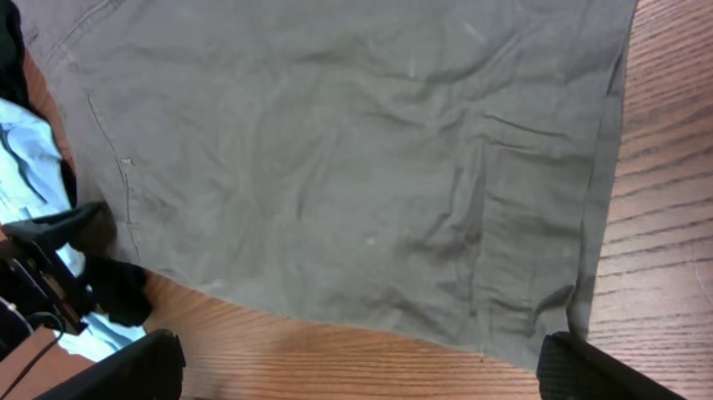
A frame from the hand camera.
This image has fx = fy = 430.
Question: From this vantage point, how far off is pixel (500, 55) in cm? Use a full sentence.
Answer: Relative to the camera, pixel (500, 55) sits at a depth of 21 centimeters.

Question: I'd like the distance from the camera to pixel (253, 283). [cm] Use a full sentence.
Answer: The distance from the camera to pixel (253, 283) comes out to 36 centimeters.

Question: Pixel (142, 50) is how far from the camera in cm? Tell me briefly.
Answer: Measured from the camera, pixel (142, 50) is 35 centimeters away.

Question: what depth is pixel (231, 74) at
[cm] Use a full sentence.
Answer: Seen from the camera, pixel (231, 74) lies at a depth of 31 centimeters.

